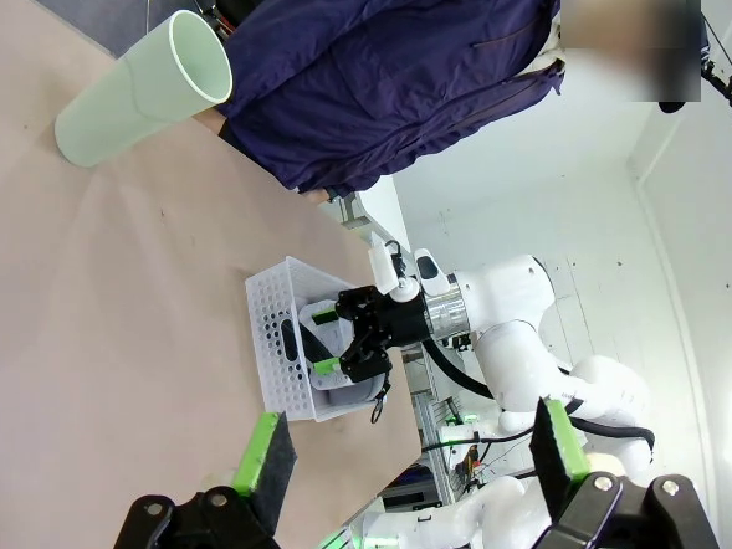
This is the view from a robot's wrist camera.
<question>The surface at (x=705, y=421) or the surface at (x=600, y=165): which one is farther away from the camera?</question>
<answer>the surface at (x=600, y=165)</answer>
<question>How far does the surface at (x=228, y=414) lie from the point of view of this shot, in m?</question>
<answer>around 0.48 m</answer>
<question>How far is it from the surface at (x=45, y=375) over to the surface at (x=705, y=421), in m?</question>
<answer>around 3.84 m</answer>
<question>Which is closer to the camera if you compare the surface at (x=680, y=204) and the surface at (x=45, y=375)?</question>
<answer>the surface at (x=45, y=375)</answer>
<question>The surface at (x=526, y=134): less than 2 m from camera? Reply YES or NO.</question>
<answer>NO</answer>
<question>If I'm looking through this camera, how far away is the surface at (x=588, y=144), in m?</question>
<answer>around 2.97 m</answer>
